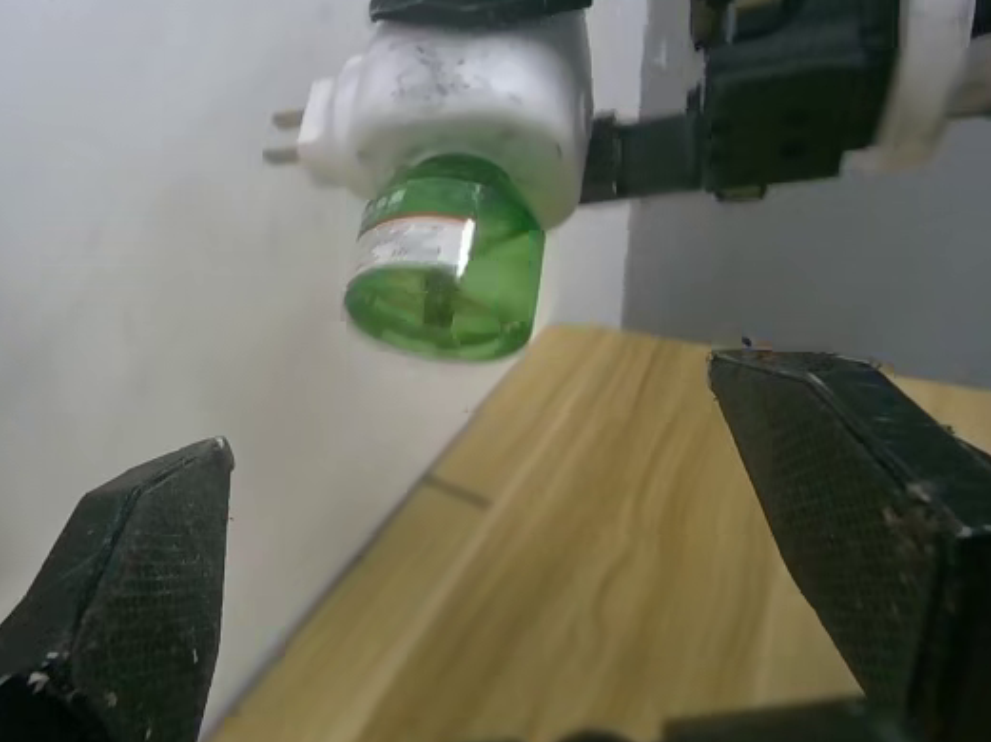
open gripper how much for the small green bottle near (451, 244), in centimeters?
about 3.5 cm

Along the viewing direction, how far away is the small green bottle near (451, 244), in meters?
about 0.134 m

